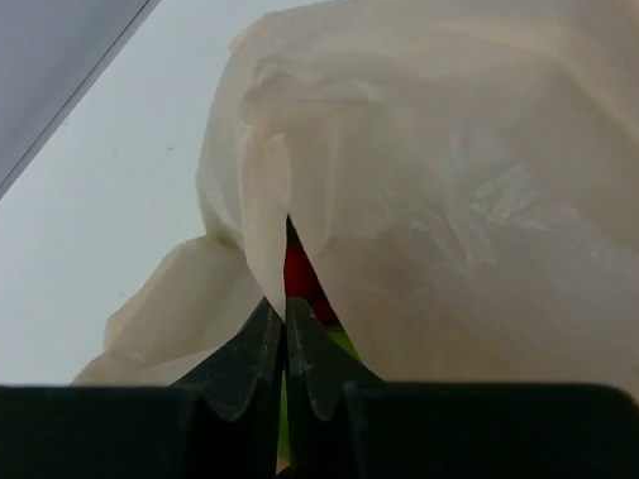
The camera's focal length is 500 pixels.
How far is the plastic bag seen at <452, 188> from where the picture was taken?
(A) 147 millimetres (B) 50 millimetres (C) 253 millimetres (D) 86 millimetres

(C) 253 millimetres

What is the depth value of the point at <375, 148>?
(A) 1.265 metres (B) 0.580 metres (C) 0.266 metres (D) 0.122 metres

(C) 0.266 metres

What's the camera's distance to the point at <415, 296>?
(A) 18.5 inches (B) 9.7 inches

(B) 9.7 inches

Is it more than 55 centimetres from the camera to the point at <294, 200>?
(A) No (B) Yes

(A) No

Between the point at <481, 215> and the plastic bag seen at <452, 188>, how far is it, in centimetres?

2.0 centimetres

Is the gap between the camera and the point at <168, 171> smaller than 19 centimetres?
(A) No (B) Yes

(A) No

